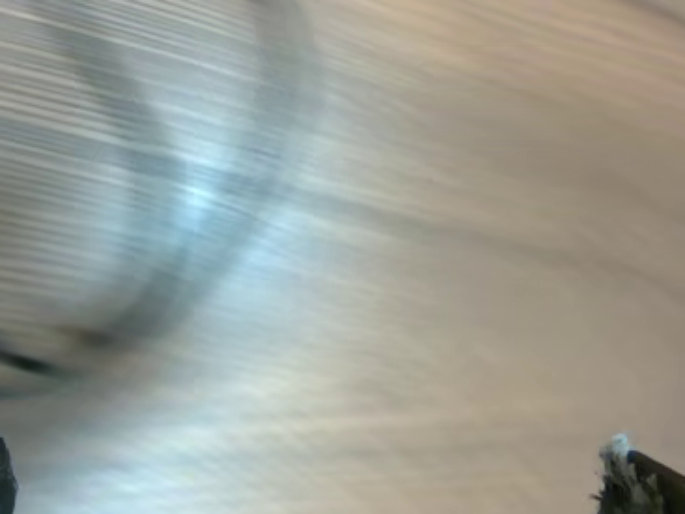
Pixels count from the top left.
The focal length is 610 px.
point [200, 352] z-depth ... 28.0cm.
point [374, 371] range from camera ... 31.6cm.
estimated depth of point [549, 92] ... 35.4cm.
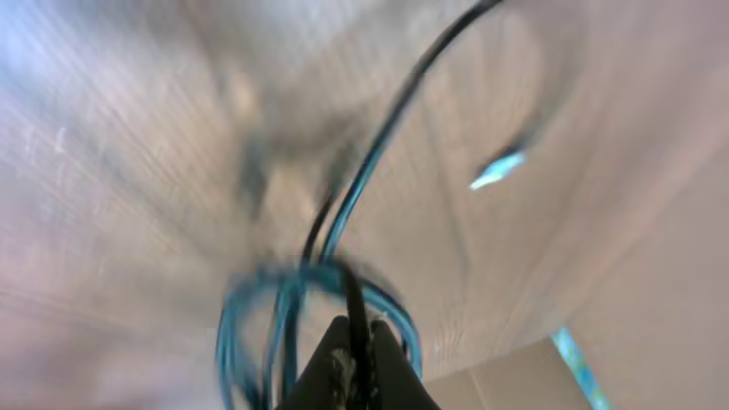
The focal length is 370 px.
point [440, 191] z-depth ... 26.7cm.
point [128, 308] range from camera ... 27.3cm.
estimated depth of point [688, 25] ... 20.6cm.
